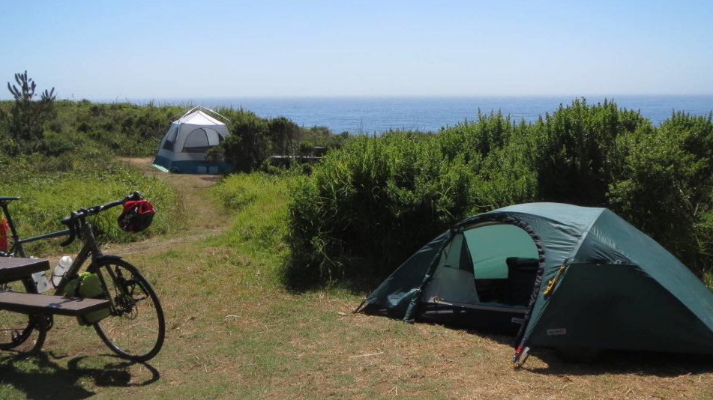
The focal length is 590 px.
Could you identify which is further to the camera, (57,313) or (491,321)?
(491,321)

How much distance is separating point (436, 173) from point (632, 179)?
264cm

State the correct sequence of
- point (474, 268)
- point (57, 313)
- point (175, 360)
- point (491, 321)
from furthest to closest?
point (474, 268)
point (491, 321)
point (175, 360)
point (57, 313)

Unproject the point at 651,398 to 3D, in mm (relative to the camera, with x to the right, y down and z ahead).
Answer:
(2026, 1361, 4045)

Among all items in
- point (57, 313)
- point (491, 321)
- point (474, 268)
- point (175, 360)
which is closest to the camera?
point (57, 313)

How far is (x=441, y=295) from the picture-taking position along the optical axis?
6404 millimetres

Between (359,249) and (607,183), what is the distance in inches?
150

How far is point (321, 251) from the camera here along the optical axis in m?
7.74

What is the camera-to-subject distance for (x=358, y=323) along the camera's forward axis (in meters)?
6.15

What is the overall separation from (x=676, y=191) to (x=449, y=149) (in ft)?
13.7

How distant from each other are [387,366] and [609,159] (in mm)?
5615

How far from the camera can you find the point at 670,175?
771cm

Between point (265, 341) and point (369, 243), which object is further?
point (369, 243)

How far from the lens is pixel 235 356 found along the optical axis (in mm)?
5054

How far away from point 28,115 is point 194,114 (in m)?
6.49

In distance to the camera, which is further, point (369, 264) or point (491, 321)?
point (369, 264)

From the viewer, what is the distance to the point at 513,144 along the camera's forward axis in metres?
10.3

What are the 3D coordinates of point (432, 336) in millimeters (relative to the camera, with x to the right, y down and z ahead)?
(747, 1351, 5795)

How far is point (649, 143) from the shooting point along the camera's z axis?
26.6ft

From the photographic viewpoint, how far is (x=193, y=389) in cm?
425

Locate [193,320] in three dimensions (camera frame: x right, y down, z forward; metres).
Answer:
(-1.70, 1.26, 6.10)

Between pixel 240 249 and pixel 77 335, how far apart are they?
391cm

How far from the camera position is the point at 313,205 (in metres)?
8.03
